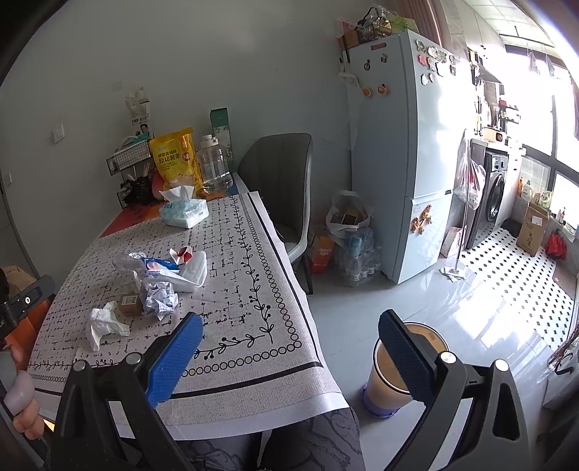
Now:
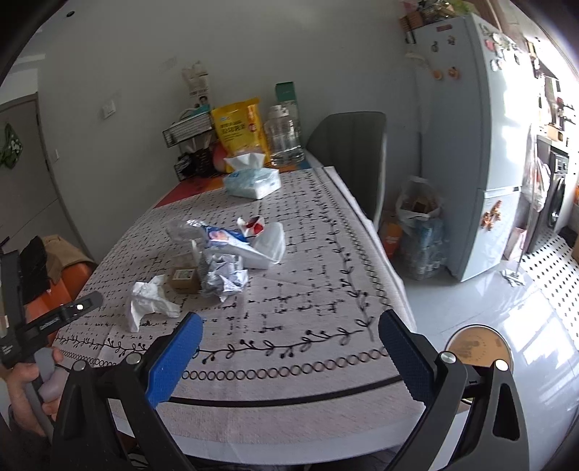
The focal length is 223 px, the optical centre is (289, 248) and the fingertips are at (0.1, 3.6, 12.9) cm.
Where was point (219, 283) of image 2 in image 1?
[155, 306]
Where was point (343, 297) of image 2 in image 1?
[250, 310]
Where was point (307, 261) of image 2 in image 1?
[224, 283]
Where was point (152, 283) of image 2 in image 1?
[106, 309]
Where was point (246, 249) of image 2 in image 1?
[174, 277]
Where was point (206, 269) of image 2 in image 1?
[145, 295]
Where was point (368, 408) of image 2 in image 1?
[269, 393]
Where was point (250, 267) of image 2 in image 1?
[180, 291]
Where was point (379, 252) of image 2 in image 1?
[284, 271]
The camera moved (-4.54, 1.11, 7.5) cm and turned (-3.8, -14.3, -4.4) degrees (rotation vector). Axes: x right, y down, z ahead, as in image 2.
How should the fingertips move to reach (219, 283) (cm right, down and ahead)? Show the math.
In image 1: (155, 306)
Lens distortion: too large to triangulate
Depth by eye ≈ 24.1 cm
Right of the camera ≈ -7.9 cm
Down from the camera ≈ 3.9 cm
Offset = (right, down, depth) - fingertips = (-7.9, 3.9, 24.1) - (0.1, 3.6, 12.9) = (-8.0, 0.3, 11.2) cm
Between the fingers? no
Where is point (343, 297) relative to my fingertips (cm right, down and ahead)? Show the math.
In image 1: (250, 310)
Lens distortion: too large to triangulate
Depth by eye ≈ 25.0 cm
Right of the camera ≈ 6.3 cm
Down from the camera ≈ 5.6 cm
Offset = (right, down, depth) - fingertips = (6.3, 5.6, 25.0) - (0.1, 3.6, 12.9) = (6.2, 2.0, 12.1) cm
Between the fingers? no
